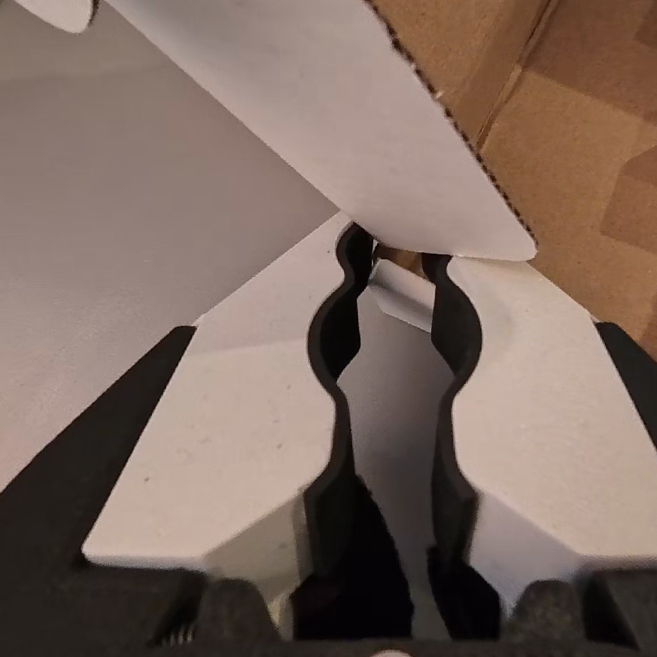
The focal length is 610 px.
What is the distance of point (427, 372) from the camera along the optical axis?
0.174 meters

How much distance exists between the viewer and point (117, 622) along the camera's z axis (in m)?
0.063

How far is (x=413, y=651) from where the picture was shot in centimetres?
5.4

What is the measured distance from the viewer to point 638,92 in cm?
17.8

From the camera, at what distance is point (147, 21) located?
0.073 metres

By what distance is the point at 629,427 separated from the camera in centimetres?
7.5

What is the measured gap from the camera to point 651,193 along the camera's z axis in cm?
17.2

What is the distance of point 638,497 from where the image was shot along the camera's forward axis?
0.221 ft

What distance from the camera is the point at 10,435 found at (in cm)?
18.5
